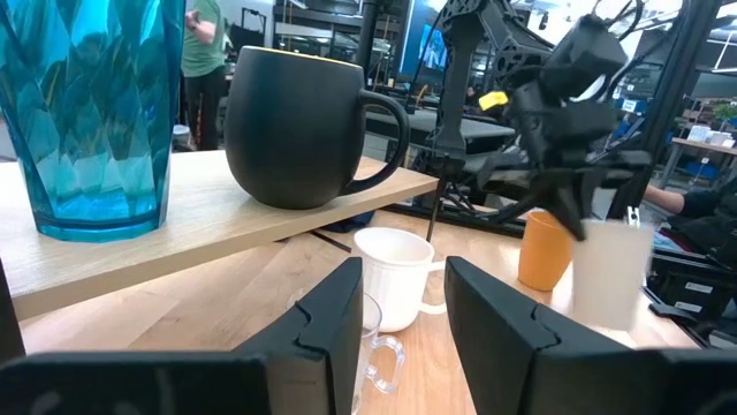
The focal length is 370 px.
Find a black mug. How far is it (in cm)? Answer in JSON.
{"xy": [297, 99], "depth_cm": 23.2}
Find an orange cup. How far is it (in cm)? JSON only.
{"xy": [546, 241], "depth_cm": 52.5}
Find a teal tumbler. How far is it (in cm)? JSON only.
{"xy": [90, 51], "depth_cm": 16.3}
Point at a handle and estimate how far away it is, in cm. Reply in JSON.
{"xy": [370, 98], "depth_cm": 25.9}
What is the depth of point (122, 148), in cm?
18.6
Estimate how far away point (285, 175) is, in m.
0.251
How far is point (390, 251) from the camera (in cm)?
42.2
